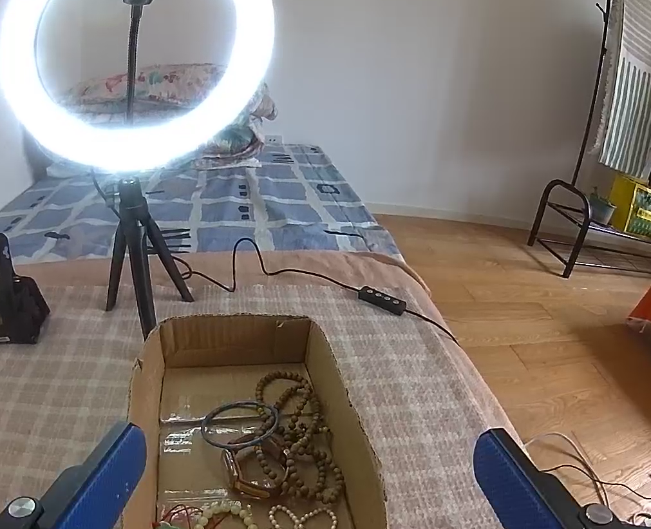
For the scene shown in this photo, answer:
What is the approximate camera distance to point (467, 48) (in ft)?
5.12

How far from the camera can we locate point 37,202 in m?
0.86

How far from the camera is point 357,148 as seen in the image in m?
1.74

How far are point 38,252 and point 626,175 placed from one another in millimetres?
2300

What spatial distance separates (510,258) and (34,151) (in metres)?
1.91

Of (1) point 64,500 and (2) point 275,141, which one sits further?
(2) point 275,141

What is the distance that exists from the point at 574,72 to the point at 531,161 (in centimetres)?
59.8

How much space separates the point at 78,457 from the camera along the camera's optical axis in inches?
10.87

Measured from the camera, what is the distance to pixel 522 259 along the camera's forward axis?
165.4cm

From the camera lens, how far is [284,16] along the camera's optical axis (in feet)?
4.60

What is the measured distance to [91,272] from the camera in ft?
1.80

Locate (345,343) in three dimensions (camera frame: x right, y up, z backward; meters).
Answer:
(0.024, -0.095, -0.473)

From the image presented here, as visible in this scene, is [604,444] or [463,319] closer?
[604,444]

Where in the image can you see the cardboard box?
[371,442]

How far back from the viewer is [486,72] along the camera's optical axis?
64.00 inches

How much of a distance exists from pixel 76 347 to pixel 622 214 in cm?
221.1

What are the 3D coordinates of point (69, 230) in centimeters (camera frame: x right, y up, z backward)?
(-52.1, 8.3, -69.2)

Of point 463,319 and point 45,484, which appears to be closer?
point 45,484
